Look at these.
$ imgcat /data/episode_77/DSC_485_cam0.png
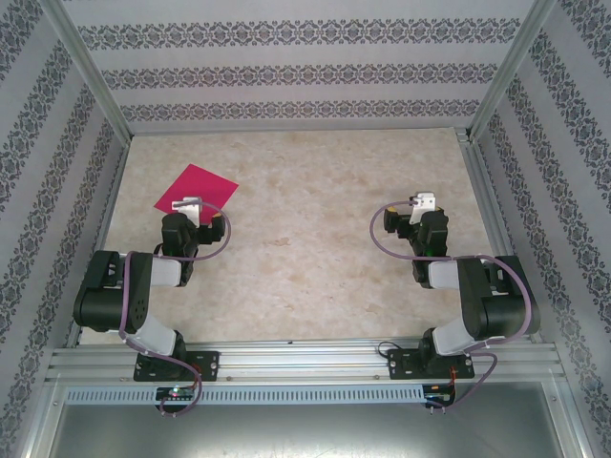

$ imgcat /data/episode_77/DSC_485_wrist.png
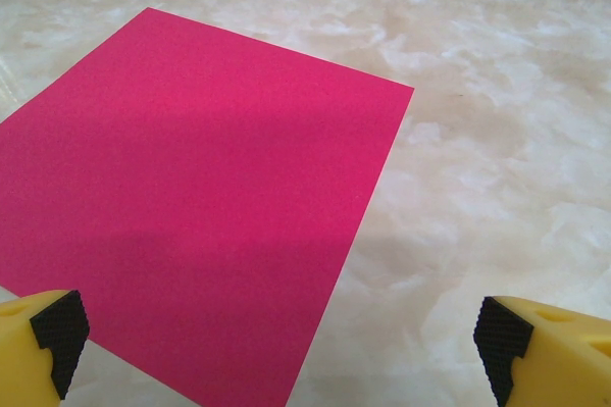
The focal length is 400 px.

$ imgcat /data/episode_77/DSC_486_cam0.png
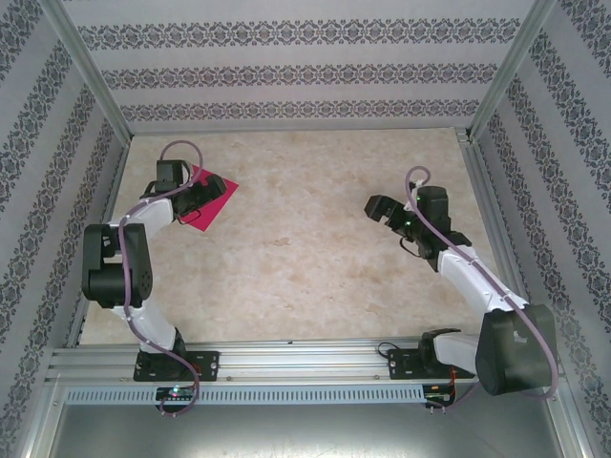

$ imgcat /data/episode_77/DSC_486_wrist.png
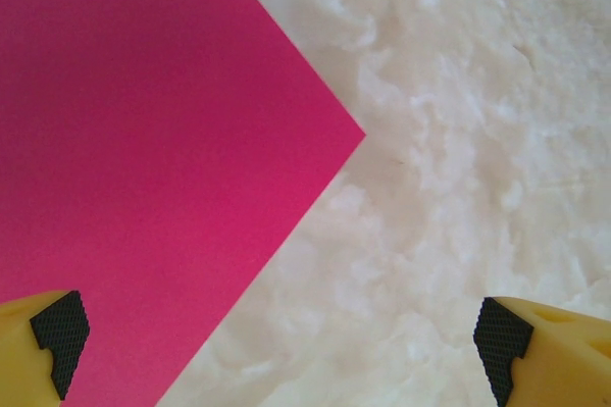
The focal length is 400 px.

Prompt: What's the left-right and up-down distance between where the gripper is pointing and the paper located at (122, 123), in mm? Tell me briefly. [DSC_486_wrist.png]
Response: 59 mm left and 21 mm up in the gripper frame.

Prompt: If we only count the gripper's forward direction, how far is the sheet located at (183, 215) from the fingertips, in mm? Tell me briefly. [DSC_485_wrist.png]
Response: Around 82 mm forward.

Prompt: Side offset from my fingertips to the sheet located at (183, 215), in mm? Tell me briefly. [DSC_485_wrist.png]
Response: 44 mm left, approximately.

